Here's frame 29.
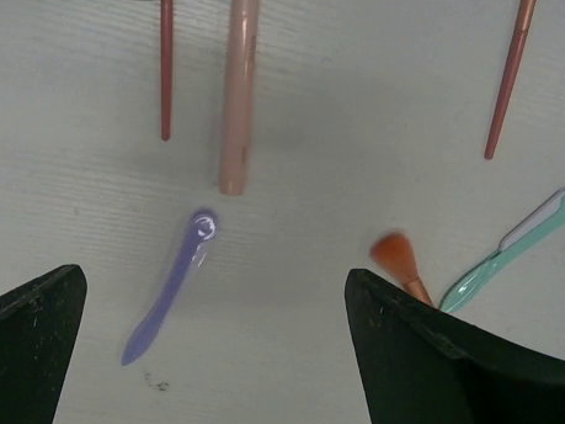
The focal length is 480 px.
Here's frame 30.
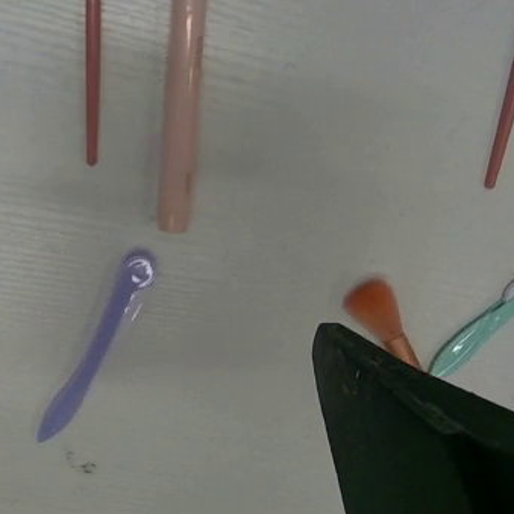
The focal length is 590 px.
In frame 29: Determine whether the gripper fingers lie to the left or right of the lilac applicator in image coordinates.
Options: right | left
right

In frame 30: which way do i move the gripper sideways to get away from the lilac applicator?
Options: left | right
right

